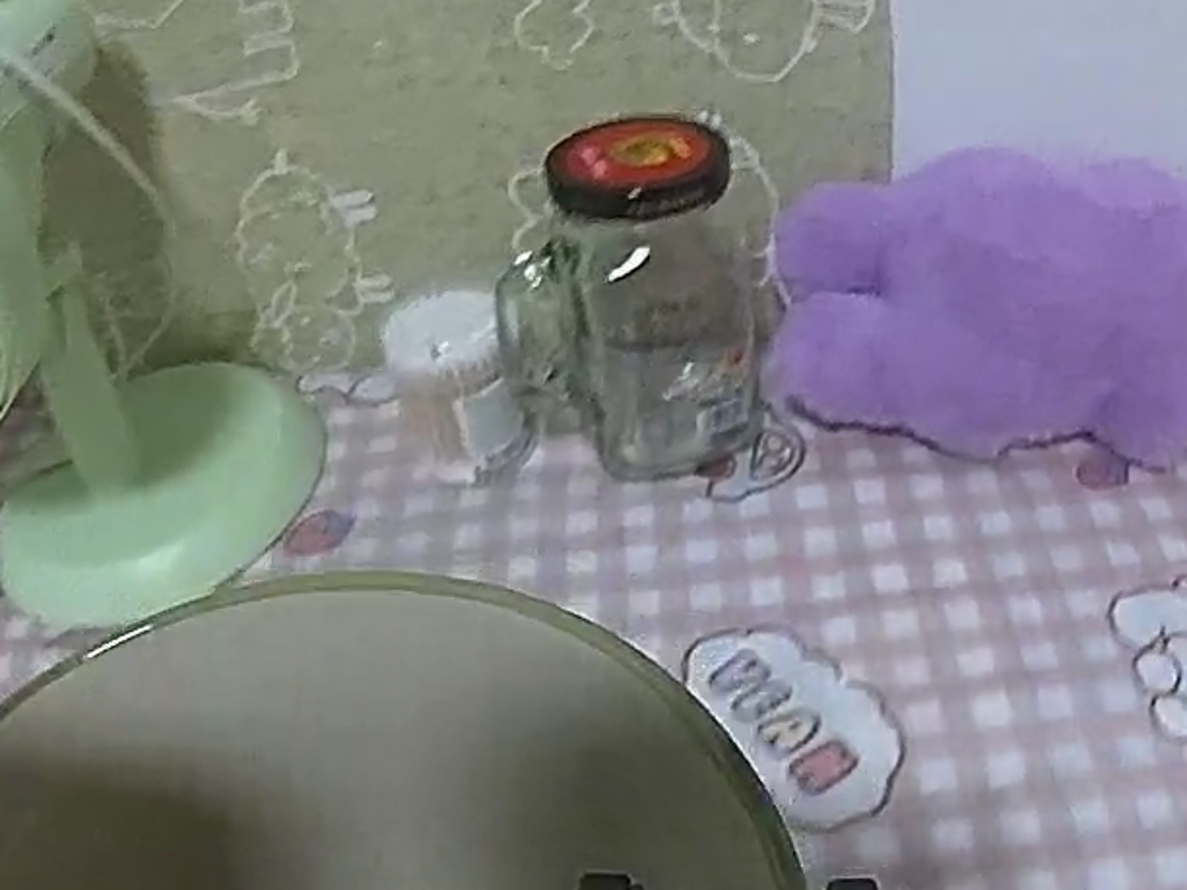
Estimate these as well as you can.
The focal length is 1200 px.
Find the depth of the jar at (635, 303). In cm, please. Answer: 45
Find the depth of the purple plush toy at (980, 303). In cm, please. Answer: 48
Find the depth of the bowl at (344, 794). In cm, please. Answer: 15
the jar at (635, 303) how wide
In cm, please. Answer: 10
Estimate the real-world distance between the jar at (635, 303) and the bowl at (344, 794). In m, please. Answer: 0.33
